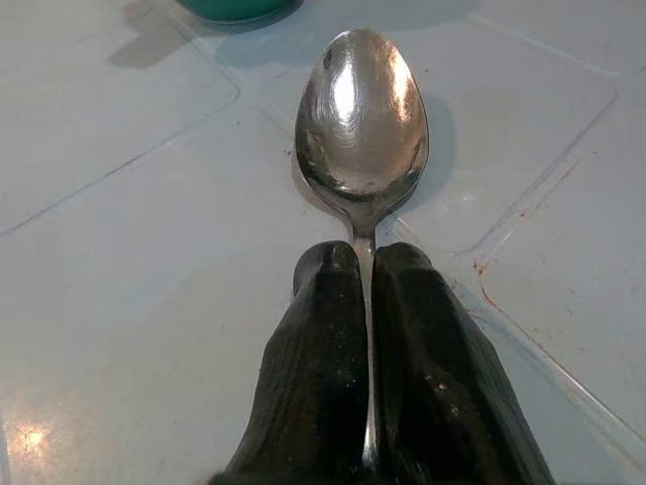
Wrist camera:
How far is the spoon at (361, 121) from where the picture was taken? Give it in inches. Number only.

4.7

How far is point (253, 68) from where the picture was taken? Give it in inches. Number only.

6.9

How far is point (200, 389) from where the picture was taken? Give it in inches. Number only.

3.8

